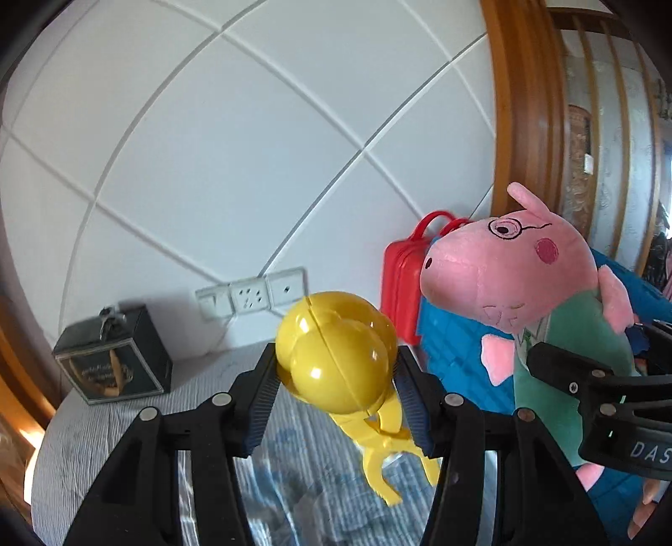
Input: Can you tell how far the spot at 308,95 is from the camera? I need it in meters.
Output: 0.402 metres
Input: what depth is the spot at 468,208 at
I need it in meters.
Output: 0.676 metres
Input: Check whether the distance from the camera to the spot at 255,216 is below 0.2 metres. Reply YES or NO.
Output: NO
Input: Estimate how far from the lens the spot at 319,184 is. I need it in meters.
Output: 0.500 metres
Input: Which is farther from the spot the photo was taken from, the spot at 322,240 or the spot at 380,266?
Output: the spot at 380,266
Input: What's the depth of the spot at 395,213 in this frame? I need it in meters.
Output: 0.596 metres
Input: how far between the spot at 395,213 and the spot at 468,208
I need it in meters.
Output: 0.271 metres
